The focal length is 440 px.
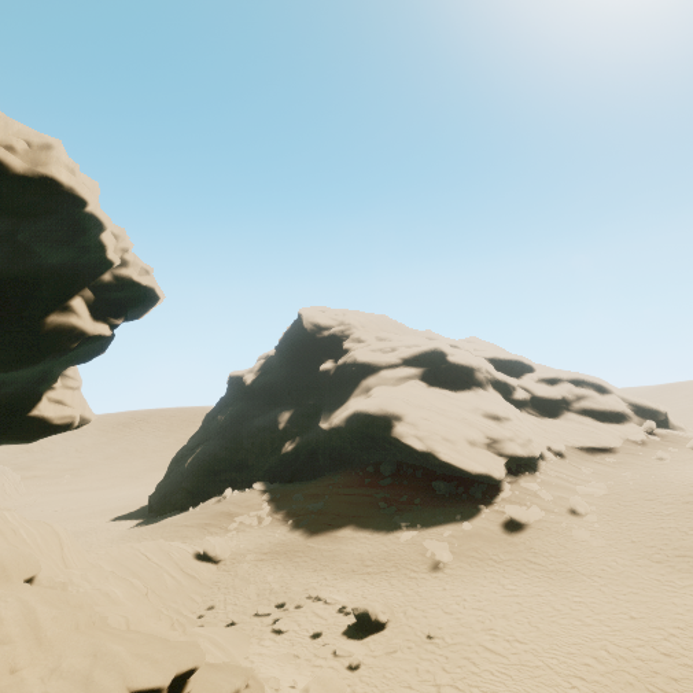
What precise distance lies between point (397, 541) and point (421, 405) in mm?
11990

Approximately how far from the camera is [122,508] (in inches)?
2211

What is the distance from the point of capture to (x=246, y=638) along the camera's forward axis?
18329 millimetres

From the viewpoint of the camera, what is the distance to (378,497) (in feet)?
102

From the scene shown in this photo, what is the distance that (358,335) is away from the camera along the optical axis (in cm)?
5041

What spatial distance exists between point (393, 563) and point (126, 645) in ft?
59.0

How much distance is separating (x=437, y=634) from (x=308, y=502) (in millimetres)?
17635

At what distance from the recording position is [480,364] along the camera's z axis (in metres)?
40.5

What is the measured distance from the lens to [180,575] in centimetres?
2495

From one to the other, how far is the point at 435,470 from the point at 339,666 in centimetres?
1735

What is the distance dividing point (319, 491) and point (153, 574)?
13132 millimetres

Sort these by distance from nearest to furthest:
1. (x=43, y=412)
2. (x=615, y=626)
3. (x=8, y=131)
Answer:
1. (x=8, y=131)
2. (x=43, y=412)
3. (x=615, y=626)

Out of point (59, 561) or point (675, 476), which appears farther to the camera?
point (675, 476)

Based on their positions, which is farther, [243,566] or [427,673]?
[243,566]

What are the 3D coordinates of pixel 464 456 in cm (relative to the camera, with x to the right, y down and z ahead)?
(801, 731, 2952)

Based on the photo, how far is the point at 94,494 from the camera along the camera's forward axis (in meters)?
76.0

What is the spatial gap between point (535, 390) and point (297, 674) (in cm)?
3409

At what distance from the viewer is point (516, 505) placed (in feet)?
86.0

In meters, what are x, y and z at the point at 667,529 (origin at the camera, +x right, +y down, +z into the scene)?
(17.17, 9.70, 23.07)

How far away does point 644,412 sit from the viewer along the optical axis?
4201 centimetres

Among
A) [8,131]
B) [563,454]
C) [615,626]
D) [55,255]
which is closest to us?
[8,131]

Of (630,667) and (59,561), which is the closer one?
(630,667)

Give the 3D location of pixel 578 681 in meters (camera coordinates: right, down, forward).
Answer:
(7.03, 10.04, 13.52)
